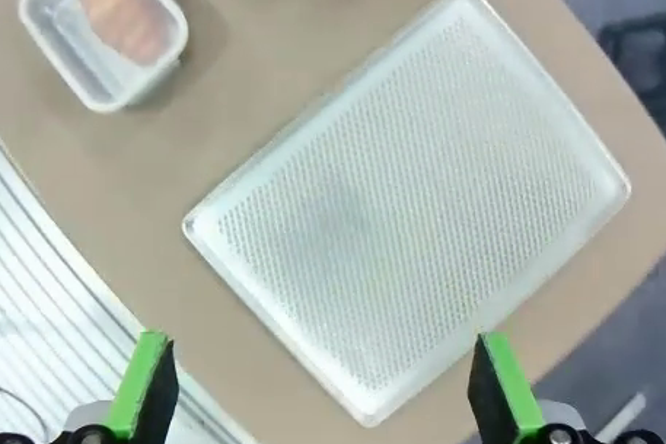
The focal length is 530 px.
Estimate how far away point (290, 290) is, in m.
0.55
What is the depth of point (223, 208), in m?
0.55
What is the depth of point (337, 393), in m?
0.55
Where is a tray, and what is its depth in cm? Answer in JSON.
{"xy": [408, 201], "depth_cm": 54.5}
